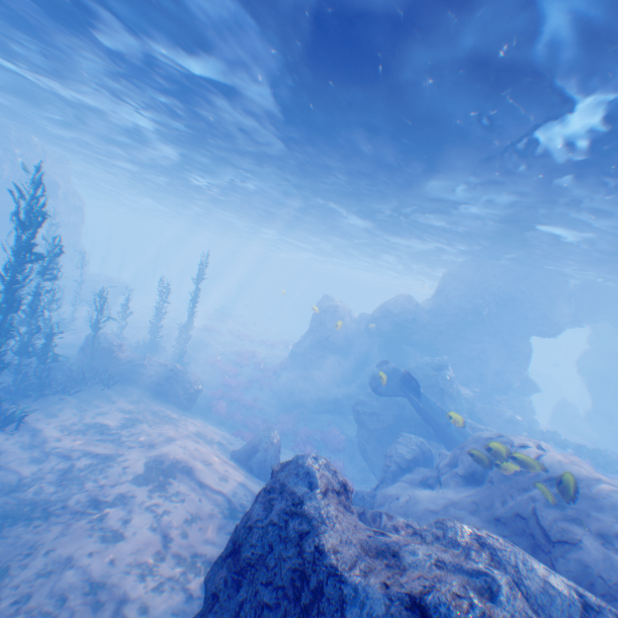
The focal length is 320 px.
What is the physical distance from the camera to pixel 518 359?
25.0m

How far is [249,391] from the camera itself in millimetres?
24019

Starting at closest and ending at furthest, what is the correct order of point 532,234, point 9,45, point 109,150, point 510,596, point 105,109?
point 510,596, point 9,45, point 105,109, point 532,234, point 109,150

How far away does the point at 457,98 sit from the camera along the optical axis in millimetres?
8727

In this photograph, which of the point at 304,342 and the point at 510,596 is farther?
the point at 304,342

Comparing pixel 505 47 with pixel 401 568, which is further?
pixel 505 47

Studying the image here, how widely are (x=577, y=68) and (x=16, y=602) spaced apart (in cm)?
1421

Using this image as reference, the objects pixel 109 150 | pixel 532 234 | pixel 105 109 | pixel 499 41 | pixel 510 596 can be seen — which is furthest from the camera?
pixel 109 150

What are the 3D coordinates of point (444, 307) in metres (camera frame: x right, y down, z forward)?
(10.13, -0.08, 24.35)

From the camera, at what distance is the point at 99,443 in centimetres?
1021

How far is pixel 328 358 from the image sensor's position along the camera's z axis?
24154mm

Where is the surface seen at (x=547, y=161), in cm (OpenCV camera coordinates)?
(763, -473, 1046)

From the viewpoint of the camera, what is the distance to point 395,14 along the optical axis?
267 inches

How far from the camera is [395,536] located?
5.15 m

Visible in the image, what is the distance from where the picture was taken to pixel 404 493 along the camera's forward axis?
32.1ft

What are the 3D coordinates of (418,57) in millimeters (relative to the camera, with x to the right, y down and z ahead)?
(2584, -5974, 7715)

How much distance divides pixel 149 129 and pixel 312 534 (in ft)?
63.4

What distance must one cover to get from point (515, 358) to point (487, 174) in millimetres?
18055

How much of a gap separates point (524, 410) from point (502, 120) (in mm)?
24004

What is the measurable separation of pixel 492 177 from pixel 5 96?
2485 cm

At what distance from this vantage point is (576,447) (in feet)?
62.5

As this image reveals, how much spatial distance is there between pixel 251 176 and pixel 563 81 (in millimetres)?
15919

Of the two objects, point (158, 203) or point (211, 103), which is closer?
point (211, 103)
